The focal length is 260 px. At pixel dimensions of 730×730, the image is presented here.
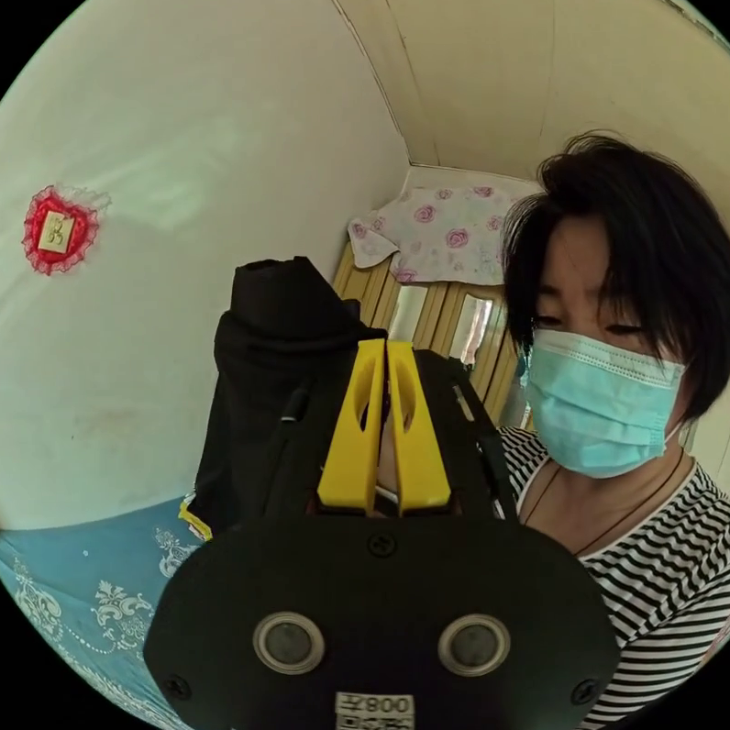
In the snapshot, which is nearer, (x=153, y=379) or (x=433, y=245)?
(x=153, y=379)

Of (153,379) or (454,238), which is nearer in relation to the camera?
(153,379)

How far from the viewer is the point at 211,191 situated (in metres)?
1.056

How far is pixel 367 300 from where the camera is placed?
2.211 metres

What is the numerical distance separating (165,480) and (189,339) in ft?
3.263

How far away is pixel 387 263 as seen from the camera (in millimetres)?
2147

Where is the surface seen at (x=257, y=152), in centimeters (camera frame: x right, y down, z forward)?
(-67.7, -125.8, 115.4)

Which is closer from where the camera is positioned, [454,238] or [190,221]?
[190,221]

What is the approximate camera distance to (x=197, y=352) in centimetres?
139.1

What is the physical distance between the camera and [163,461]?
1.333 metres

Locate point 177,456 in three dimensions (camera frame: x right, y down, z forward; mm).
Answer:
(-1272, 624, 1427)

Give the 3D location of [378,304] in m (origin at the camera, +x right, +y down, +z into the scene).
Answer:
(0.113, -0.532, 2.203)

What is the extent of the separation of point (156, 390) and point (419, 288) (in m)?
2.025

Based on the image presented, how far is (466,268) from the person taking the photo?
181.2 centimetres

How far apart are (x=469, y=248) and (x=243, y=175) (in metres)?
1.681

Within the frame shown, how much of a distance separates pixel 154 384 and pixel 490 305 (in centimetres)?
235.2

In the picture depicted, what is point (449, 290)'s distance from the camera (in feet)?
6.445

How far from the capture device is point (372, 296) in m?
2.214

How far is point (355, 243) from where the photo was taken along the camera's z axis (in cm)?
221.0

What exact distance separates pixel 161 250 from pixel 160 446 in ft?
3.756

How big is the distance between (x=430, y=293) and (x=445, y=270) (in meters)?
0.233
